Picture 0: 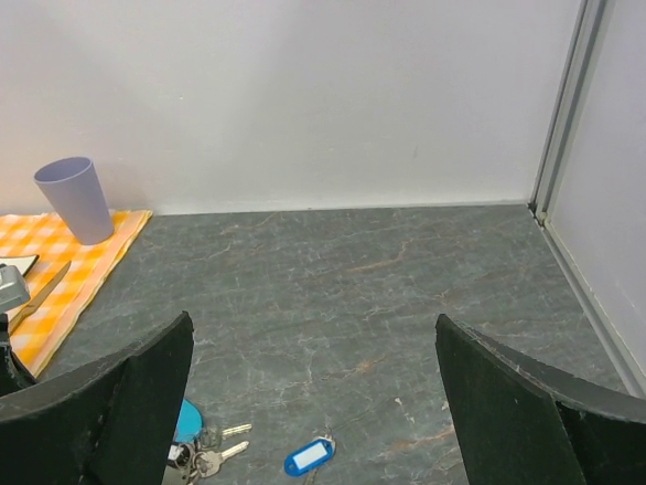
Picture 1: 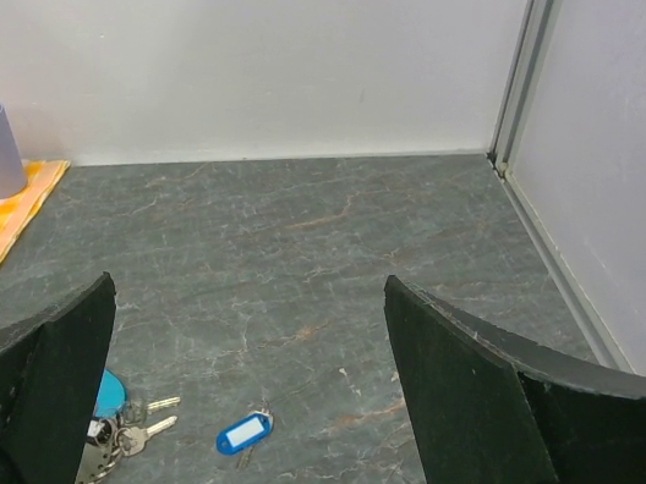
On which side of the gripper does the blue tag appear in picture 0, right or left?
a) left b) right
a
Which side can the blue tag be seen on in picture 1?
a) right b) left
b
